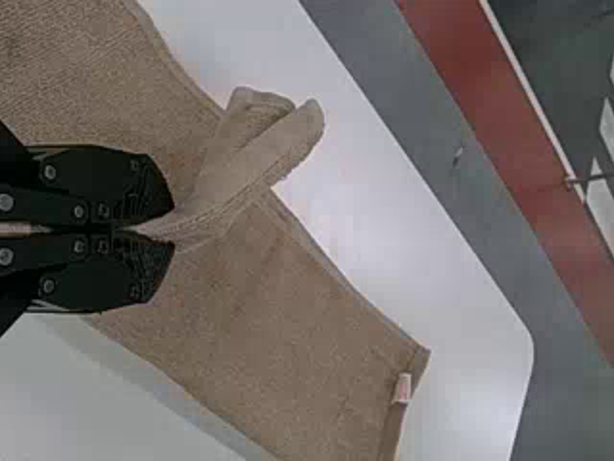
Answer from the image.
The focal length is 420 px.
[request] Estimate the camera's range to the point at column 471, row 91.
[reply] About 2.30 meters.
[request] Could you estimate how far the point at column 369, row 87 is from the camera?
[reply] About 1.74 meters.
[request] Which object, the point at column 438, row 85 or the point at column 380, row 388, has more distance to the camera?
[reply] The point at column 438, row 85.
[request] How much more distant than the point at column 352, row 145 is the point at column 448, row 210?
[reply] About 1.54 meters.
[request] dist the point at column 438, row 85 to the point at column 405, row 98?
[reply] About 0.32 meters.
